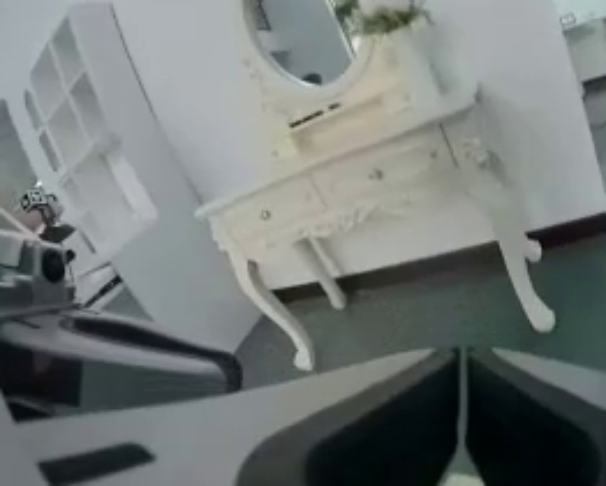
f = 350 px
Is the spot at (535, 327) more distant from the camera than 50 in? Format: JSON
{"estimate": false}
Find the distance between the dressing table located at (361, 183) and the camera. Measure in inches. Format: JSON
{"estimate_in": 36}
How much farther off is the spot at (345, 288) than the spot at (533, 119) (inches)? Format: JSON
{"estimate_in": 35}
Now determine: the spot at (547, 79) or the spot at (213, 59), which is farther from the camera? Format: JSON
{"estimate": "spot at (213, 59)"}
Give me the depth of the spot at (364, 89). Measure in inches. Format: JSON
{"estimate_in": 43}
